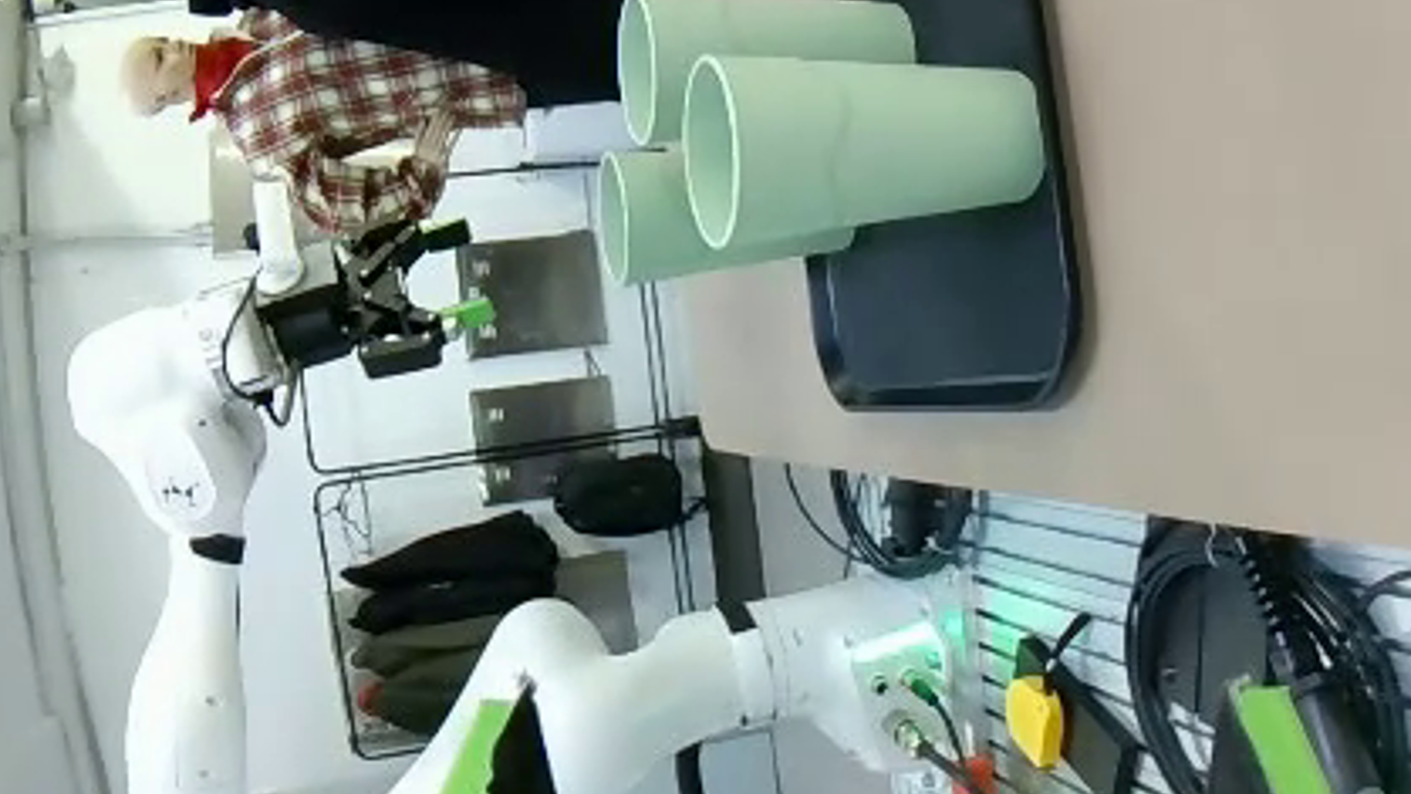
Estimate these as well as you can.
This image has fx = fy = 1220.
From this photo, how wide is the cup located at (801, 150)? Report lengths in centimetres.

7.2 cm

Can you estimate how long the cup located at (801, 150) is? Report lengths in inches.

6.7 in

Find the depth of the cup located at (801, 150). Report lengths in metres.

0.513 m

